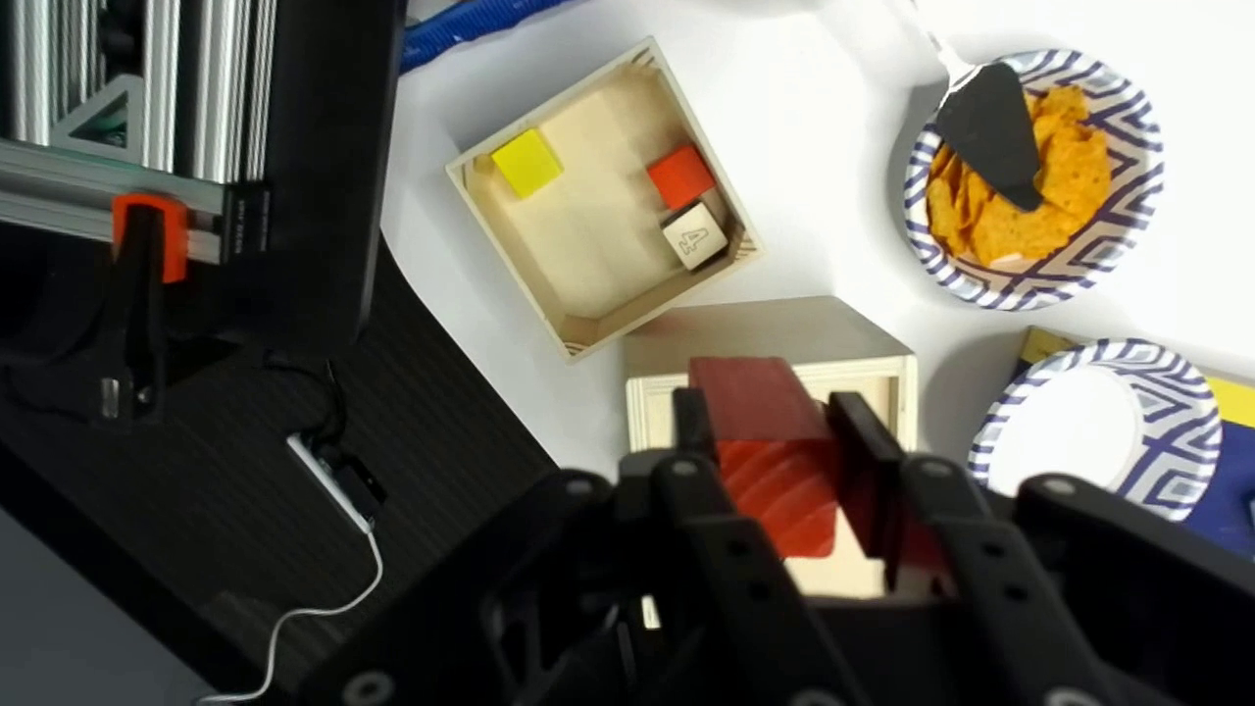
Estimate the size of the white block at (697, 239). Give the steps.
True span ≈ 3.2 cm
Edge pixels: (680, 213), (710, 257)
Apparent span = √((710 − 680)² + (257 − 213)²) = 53 px
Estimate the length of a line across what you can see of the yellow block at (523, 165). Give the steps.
True span ≈ 3.0 cm
Edge pixels: (505, 178), (548, 149)
Apparent span = √((548 − 505)² + (178 − 149)²) = 52 px
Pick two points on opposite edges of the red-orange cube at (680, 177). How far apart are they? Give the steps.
True span ≈ 2.9 cm
Edge pixels: (668, 156), (695, 200)
Apparent span = √((695 − 668)² + (200 − 156)²) = 52 px
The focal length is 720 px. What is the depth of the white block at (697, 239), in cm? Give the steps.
Distance = focal length × true span ÷ apparent span = 720 × 3.2 ÷ 53 = 43.5 cm
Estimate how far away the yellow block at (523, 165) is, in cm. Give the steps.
Distance = focal length × true span ÷ apparent span = 720 × 3.0 ÷ 52 = 41.5 cm
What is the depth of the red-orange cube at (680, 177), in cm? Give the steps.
Distance = focal length × true span ÷ apparent span = 720 × 2.9 ÷ 52 = 40.2 cm
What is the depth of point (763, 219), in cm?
46.0
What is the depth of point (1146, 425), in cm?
44.6
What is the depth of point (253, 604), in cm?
146.3
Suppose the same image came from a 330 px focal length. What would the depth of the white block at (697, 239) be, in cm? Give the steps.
Distance = focal length × true span ÷ apparent span = 330 × 3.2 ÷ 53 = 19.9 cm
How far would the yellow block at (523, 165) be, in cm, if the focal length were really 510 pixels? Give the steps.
Distance = focal length × true span ÷ apparent span = 510 × 3.0 ÷ 52 = 29.4 cm
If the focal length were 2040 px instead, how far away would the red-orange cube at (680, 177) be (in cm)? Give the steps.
Distance = focal length × true span ÷ apparent span = 2040 × 2.9 ÷ 52 = 113.8 cm
